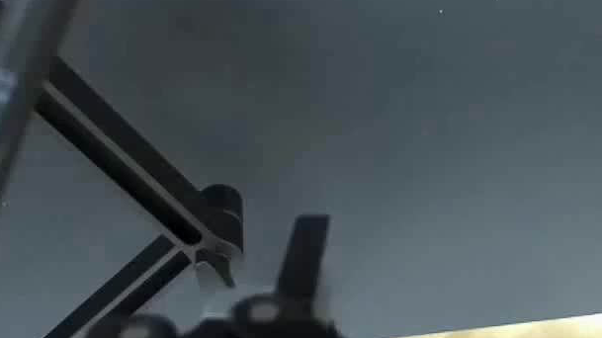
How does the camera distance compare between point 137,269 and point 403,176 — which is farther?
point 403,176

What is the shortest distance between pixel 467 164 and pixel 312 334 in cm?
54.3

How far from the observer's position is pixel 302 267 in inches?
5.20

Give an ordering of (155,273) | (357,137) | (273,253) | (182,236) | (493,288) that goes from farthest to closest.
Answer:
(493,288) → (273,253) → (357,137) → (155,273) → (182,236)

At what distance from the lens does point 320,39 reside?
22.04 inches

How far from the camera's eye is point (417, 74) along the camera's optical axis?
1.913ft

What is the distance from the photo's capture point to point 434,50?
573 mm

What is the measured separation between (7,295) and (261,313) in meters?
0.596

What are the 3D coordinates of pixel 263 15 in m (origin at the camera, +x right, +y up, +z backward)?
(-0.027, 0.114, -0.546)

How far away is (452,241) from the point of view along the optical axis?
67.5cm

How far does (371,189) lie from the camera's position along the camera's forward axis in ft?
2.085

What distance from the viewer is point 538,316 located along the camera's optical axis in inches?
29.08

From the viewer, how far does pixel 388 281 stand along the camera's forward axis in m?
0.693

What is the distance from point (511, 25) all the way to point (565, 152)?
14.2 centimetres

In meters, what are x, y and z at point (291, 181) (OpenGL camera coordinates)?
(-0.007, -0.010, -0.623)

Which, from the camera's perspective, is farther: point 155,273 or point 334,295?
point 334,295

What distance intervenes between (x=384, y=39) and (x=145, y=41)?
0.178m
